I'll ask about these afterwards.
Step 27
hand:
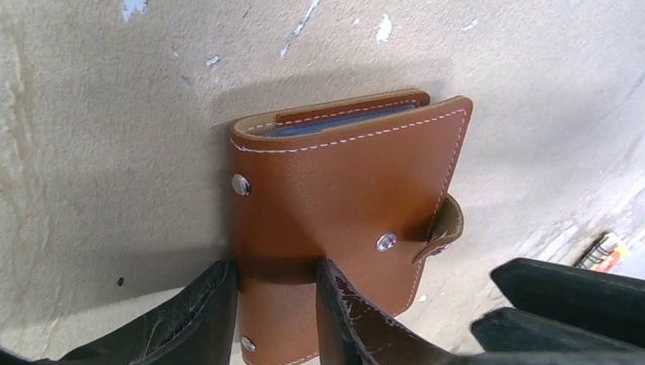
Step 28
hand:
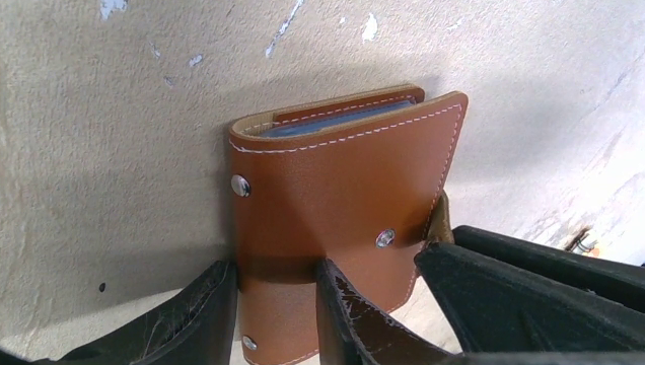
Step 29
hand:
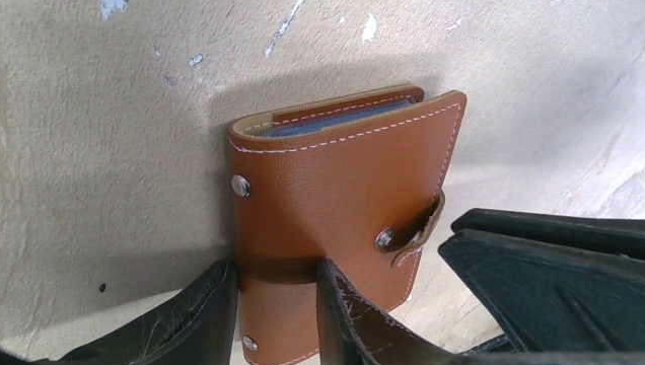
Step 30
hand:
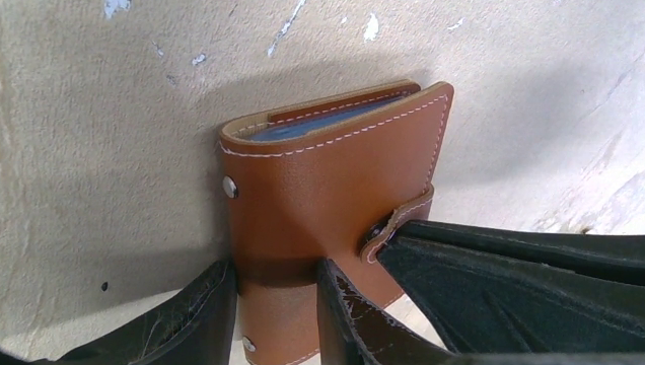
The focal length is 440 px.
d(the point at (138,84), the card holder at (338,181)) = 60mm.
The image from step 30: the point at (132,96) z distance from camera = 100mm.
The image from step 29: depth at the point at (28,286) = 109mm.
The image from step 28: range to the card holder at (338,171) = 126mm.
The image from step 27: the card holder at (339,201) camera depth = 132mm.
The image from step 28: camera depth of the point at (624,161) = 326mm.
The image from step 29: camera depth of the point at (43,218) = 102mm.
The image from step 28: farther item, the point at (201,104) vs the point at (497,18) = The point at (497,18).
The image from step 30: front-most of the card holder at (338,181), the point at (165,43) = The point at (165,43).
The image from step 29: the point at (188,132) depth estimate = 113mm.
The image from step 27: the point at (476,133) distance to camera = 185mm.
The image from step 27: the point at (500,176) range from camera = 217mm.
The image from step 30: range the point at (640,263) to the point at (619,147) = 218mm.
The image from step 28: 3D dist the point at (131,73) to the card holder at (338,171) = 60mm.
